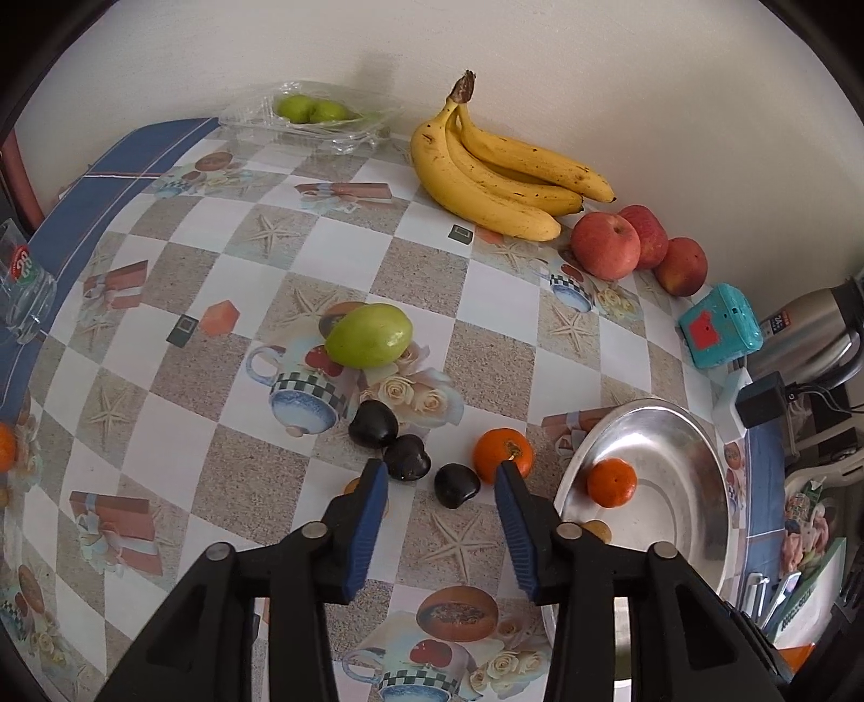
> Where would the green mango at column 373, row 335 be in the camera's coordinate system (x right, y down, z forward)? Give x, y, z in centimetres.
(-3.7, -2.6, 18.8)
